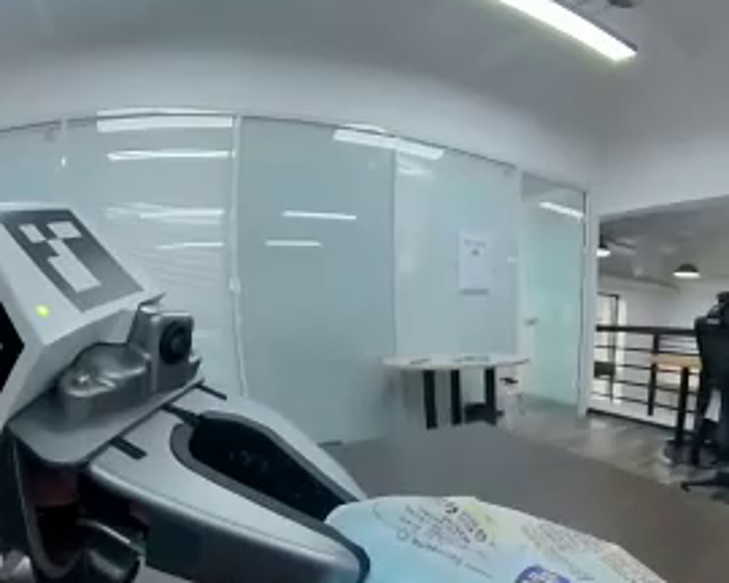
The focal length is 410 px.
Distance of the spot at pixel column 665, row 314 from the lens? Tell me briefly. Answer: 5.20m or so.
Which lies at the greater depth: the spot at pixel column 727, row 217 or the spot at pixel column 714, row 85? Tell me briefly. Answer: That's the spot at pixel column 727, row 217.
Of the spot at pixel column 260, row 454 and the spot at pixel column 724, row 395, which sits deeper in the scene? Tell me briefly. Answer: I think the spot at pixel column 724, row 395.
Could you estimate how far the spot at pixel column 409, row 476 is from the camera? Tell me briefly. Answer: Maybe 0.58m.
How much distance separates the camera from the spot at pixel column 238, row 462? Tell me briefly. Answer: Maybe 0.20m.
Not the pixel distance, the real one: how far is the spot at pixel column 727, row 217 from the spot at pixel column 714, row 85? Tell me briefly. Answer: It's about 2.06m.
